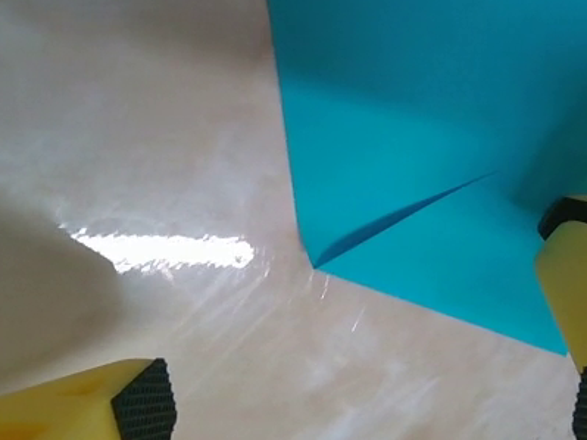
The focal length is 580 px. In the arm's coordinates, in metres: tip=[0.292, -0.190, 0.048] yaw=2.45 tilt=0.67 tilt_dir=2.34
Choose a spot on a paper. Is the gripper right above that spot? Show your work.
Paper: at (468, 43)
Spot straight below the gripper: (269, 282)
Offset right in the image ≈ 0.050 m
Offset up in the image ≈ 0.041 m
Image right, in the arm's axes = (cos(yaw), sin(yaw)) = (cos(2.45), sin(2.45)) = (-0.770, 0.638)
Image up, in the arm's axes = (-sin(yaw), cos(yaw)) = (-0.638, -0.770)
Move = offset right × image right + offset up × image up = 0.050 × (-0.770, 0.638) + 0.041 × (-0.638, -0.770) = (-0.065, 0.000) m
Goal = tip + move = (0.292, -0.190) + (-0.065, 0.000) = (0.227, -0.190) m
Distance to move = √((-0.065)² + 0.000²) = 0.065 m
Lined up (within 0.02 m)? 0.065 ≥ 0.02, so no
